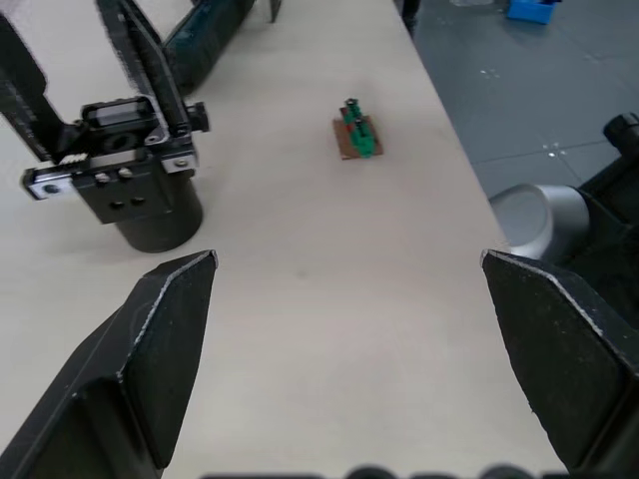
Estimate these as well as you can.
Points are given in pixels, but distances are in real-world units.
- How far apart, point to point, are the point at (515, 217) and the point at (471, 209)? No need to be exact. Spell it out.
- seventeen centimetres
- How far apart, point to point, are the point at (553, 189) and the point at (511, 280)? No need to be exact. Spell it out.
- thirty-three centimetres
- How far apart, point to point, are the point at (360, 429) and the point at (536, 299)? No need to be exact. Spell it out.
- eleven centimetres
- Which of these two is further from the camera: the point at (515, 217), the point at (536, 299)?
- the point at (515, 217)
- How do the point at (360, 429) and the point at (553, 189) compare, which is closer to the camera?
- the point at (360, 429)
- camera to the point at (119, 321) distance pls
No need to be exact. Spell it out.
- six centimetres
